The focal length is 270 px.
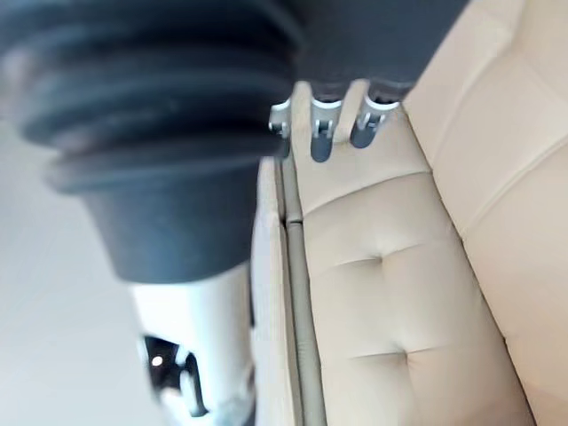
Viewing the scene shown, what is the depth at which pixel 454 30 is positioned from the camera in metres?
0.441

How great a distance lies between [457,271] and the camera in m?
0.519

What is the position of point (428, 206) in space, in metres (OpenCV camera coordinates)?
(0.341, -0.037, 0.601)

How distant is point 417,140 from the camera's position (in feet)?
2.073

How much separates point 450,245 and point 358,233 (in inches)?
7.57

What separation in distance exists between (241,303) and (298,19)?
0.267 feet

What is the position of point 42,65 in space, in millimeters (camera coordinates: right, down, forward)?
(-40, -27, 45)

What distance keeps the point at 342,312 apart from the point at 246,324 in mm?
555

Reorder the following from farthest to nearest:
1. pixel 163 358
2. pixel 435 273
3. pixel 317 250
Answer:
pixel 317 250 > pixel 435 273 > pixel 163 358

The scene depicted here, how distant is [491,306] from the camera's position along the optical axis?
0.440 meters

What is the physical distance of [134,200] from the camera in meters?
0.066

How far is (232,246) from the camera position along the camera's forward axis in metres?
0.079

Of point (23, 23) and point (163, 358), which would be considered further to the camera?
point (163, 358)

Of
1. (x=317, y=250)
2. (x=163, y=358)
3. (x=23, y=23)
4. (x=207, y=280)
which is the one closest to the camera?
(x=23, y=23)

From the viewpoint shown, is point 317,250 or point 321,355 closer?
point 321,355

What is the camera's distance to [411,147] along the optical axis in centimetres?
65.6

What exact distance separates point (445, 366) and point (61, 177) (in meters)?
0.589

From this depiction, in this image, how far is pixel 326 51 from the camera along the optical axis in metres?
0.065

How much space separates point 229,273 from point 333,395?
58.6 cm

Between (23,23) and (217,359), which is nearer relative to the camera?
(23,23)

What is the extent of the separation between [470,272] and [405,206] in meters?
0.200

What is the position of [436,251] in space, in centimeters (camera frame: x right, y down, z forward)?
(33.1, 6.0, 55.4)

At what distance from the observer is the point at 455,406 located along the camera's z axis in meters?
0.433
